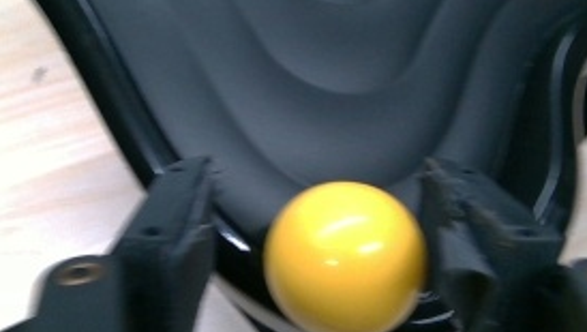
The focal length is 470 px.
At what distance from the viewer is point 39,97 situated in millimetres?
313

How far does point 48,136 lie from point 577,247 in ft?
1.017

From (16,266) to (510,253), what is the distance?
0.832 feet

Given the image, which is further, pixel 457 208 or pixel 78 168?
pixel 78 168

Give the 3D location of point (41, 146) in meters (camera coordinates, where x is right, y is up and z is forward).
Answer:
(-0.160, 0.012, 0.289)

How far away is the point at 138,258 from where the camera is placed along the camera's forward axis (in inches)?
2.73

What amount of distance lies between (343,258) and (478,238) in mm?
24

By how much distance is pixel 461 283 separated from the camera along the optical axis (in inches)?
3.07

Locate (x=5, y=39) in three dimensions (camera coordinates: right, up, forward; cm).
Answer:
(-22.3, 9.8, 35.0)

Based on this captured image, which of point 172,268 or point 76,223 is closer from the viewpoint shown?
point 172,268

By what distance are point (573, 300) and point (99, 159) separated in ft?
0.875

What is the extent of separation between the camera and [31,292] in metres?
0.235

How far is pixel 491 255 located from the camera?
0.077 meters

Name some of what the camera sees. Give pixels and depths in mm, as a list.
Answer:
- yellow ball knob (345, 260): 86 mm

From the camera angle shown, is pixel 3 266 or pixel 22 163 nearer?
pixel 3 266

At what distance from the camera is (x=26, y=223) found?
25.7cm

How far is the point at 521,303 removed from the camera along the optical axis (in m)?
0.074

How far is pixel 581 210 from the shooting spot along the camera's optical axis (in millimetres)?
244
